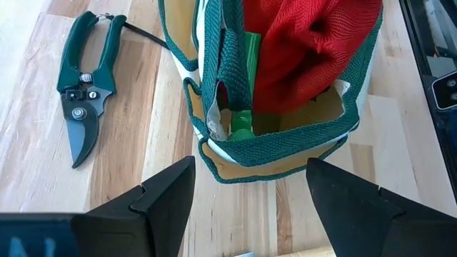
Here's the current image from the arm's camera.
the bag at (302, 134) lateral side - right
